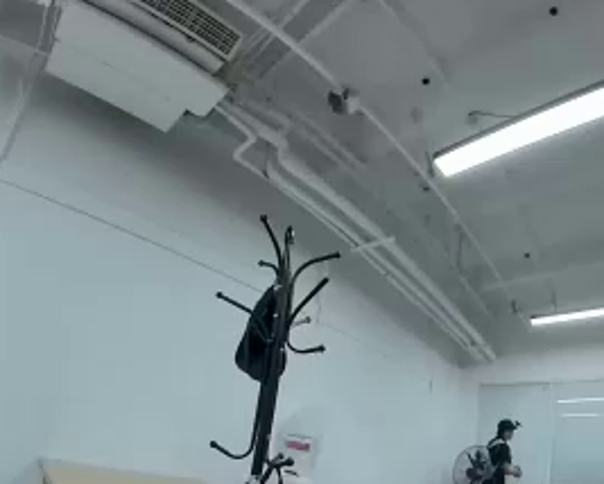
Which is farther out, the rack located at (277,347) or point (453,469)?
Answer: Point (453,469).
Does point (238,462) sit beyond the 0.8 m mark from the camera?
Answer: Yes.
